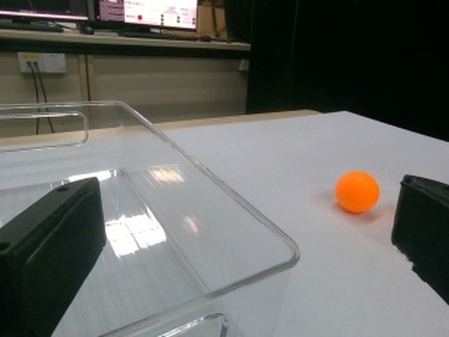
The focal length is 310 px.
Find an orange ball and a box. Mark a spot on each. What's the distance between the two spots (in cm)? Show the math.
Orange ball: at (357, 186), depth ≈ 28.3 cm
Box: at (187, 278), depth ≈ 20.2 cm
Offset across the image ≈ 16.0 cm
Depth offset = 28.3 − 20.2 = 8.1 cm
Total distance = √(offset across the image² + depth offset²) = √(16.0² + 8.1²) = 17.9 cm
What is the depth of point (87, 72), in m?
1.398
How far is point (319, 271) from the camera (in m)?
0.222
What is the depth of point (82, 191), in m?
0.079
